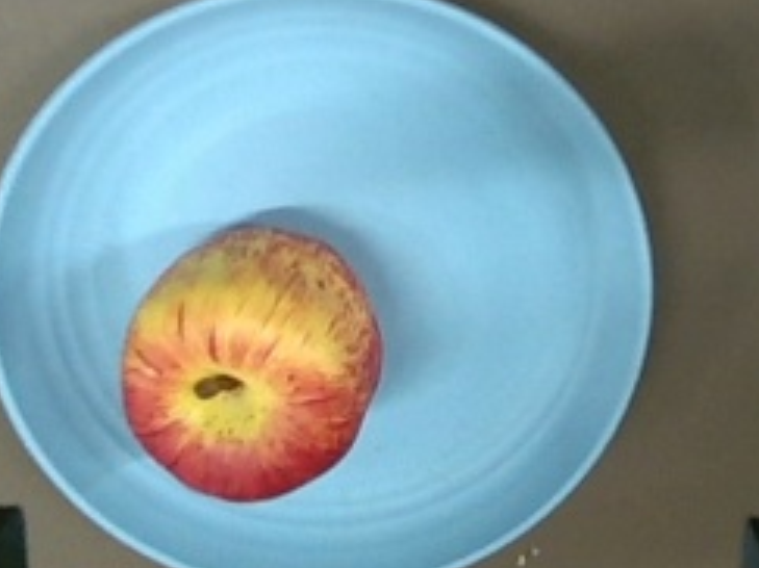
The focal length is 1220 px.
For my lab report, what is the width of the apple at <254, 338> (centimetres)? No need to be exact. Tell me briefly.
The real width of the apple at <254, 338> is roughly 7 cm.
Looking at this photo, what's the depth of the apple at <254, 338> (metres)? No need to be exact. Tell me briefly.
In this image, the depth of the apple at <254, 338> is roughly 0.32 m.
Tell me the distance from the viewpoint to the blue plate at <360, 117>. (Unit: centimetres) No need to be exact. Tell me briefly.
The blue plate at <360, 117> sits 36 cm from the camera.
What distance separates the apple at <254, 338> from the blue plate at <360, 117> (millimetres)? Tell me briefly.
The apple at <254, 338> and the blue plate at <360, 117> are 77 mm apart.
